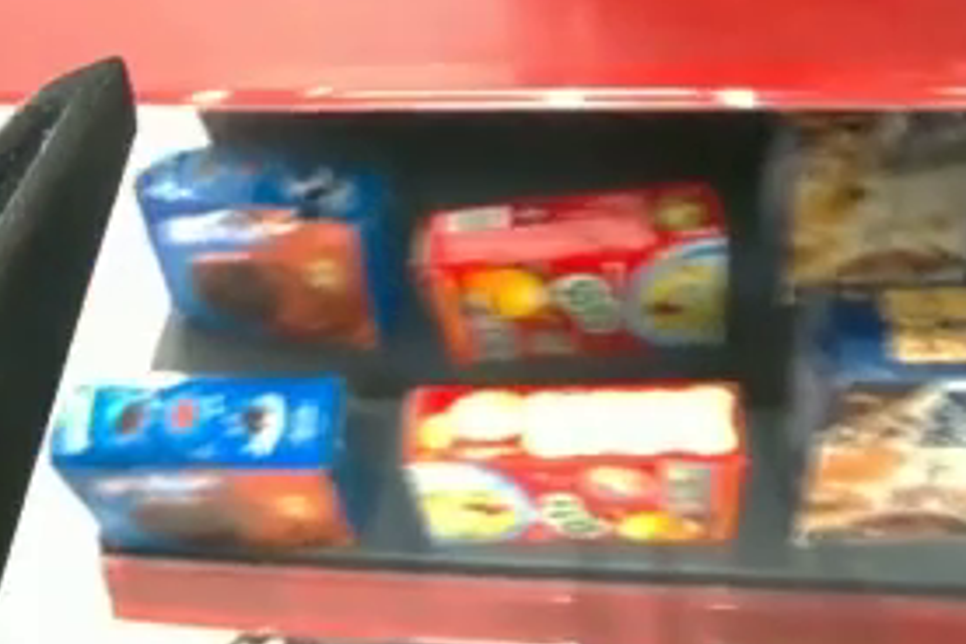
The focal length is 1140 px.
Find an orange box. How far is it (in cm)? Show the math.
Location: (575, 460)
Opposite edges: (404, 462), (743, 462)
Size in the image = 743 - 404 = 339 px
Actual size ≈ 15.7 cm
Distance = focal length × actual size / size in the image = 1140 × 15.7 / 339 = 52.8 cm
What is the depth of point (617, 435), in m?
0.528
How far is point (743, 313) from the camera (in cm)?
64.4
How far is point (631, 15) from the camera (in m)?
0.253
